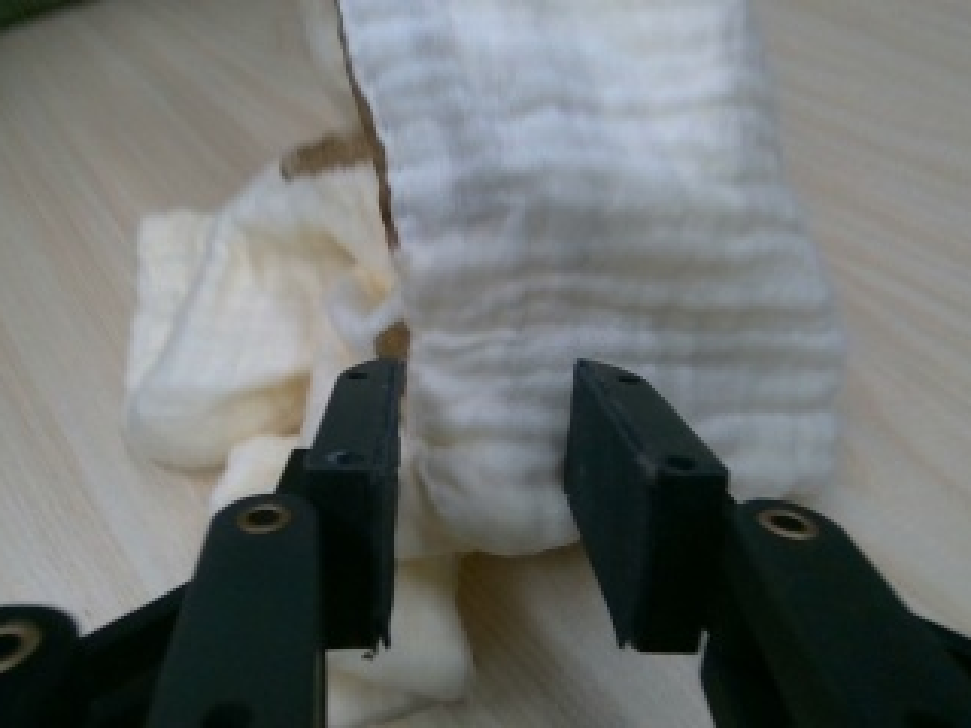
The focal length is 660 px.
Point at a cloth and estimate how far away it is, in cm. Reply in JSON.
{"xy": [571, 189], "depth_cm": 8.5}
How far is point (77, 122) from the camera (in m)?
0.23
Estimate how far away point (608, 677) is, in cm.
12.2
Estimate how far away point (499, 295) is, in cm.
8.9
